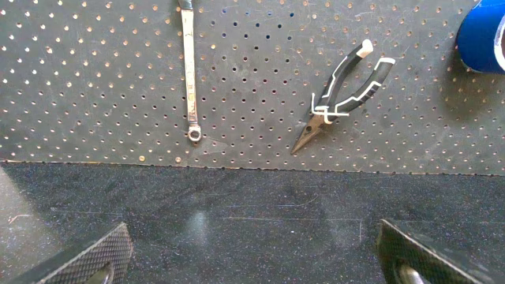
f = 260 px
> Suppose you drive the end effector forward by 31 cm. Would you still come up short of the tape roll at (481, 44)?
no
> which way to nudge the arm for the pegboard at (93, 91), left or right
left
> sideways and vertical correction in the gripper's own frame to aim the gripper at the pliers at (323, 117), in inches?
right by 3.2, then down by 1.6
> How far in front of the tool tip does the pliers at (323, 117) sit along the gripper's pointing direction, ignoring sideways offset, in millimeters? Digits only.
232
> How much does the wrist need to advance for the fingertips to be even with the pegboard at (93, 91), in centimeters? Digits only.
23.8
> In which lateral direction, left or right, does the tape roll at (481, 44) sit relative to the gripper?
right
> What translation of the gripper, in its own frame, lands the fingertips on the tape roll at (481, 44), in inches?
right by 9.6, then up by 1.8, then forward by 9.6
